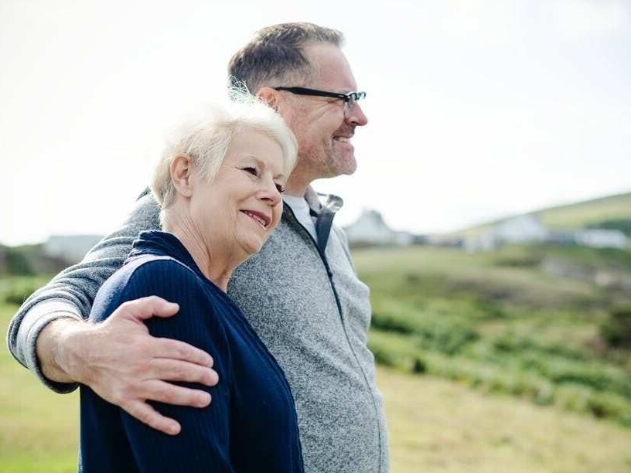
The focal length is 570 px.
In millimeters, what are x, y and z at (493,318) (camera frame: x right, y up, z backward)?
(5868, -2685, -18519)

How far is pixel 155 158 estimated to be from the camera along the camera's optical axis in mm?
1493

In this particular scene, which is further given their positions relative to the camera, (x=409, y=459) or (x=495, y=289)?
(x=495, y=289)

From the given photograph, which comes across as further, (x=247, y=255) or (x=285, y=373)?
(x=285, y=373)

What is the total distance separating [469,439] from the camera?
271 inches

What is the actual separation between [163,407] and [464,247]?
94.3 feet

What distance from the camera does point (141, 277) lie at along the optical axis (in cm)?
119

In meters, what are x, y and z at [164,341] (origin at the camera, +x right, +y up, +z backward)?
(-0.30, -0.21, -1.14)

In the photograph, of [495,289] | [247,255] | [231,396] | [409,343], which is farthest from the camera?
[495,289]

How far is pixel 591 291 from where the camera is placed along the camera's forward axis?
22.3m

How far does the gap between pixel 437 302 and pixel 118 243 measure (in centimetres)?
1805

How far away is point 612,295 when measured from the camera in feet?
72.9

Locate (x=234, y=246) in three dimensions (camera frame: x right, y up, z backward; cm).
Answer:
(-21, -3, -145)

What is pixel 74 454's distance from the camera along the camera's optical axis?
16.1 ft

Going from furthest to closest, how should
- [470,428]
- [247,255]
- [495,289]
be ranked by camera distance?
[495,289] → [470,428] → [247,255]

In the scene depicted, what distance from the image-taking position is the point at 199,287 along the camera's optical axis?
119 centimetres

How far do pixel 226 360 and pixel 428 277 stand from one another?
839 inches

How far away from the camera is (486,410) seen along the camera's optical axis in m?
8.65

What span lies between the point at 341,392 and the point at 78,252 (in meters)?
7.62

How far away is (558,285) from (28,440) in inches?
852

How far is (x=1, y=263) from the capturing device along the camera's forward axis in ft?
31.1

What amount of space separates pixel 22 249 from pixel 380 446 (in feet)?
30.0

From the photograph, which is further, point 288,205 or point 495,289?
point 495,289
